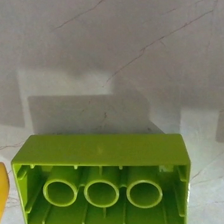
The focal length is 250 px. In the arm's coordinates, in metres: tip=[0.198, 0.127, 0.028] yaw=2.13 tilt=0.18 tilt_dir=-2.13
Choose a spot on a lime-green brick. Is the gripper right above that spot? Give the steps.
Lime-green brick: at (103, 184)
Spot straight below the gripper: (117, 174)
Offset right in the image ≈ -0.006 m
Offset up in the image ≈ -0.007 m
Image right, in the arm's axes = (cos(yaw), sin(yaw)) = (cos(2.13), sin(2.13)) = (-0.531, 0.848)
Image up, in the arm's axes = (-sin(yaw), cos(yaw)) = (-0.848, -0.531)
Move = offset right × image right + offset up × image up = -0.006 × (-0.531, 0.848) + (-0.007) × (-0.848, -0.531) = (0.009, -0.001) m
Goal = tip + move = (0.198, 0.127) + (0.009, -0.001) = (0.207, 0.126) m
Distance to move = √(0.009² + (-0.001)²) = 0.009 m
Lined up (within 0.02 m)? 0.009 < 0.02, so yes
